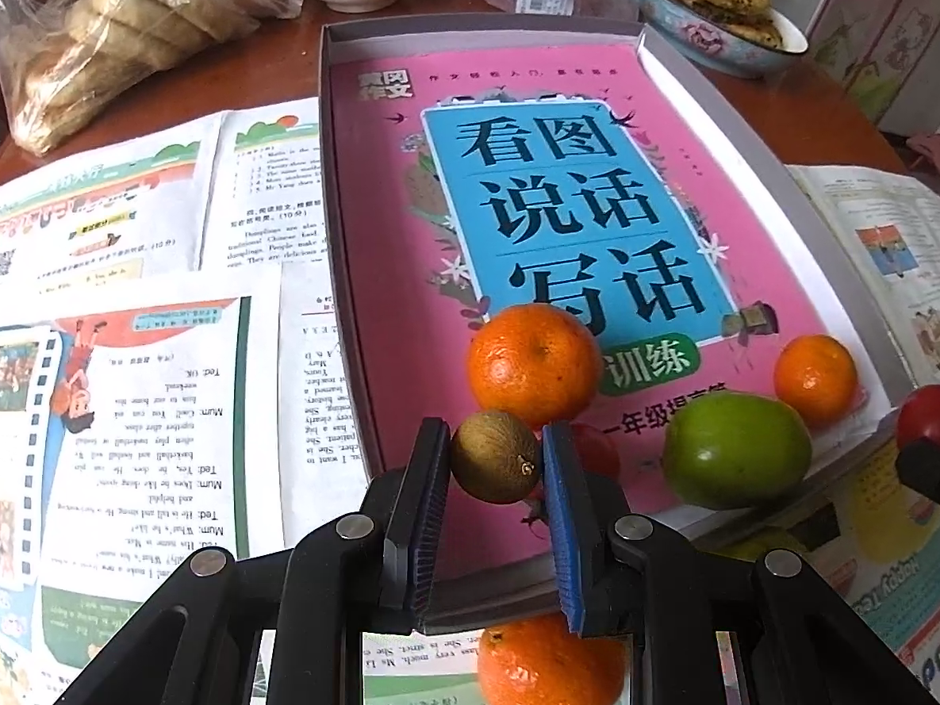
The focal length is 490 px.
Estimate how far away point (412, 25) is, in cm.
26.4
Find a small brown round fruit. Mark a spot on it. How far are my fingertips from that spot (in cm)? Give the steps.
Where the fingertips would meet: pixel (499, 434), depth ≈ 13.1 cm
Small brown round fruit: pixel (495, 455), depth ≈ 11.4 cm
Ahead = object depth − fingertip depth = 11.4 − 13.1 = -1.7 cm
Right of the fingertips ≈ -0.1 cm
Down from the fingertips ≈ 0.1 cm
Straight-line distance = √(ahead² + right² + down²) = √((-1.7)² + (-0.1)² + 0.1²) = 1.7 cm
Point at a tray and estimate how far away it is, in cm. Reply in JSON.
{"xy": [741, 126], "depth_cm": 24.7}
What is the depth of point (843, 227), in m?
0.276
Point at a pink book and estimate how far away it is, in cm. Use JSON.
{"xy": [558, 209], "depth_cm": 22.1}
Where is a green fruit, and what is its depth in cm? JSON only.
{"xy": [737, 449], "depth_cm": 12.8}
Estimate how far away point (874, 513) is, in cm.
16.8
